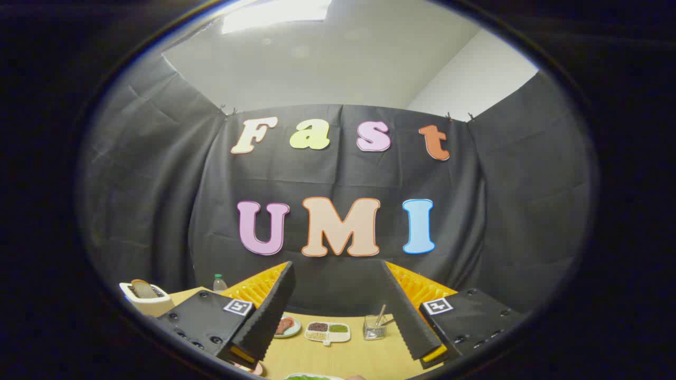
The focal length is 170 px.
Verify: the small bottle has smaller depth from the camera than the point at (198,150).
yes

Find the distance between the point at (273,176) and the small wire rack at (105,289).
no small wire rack in view

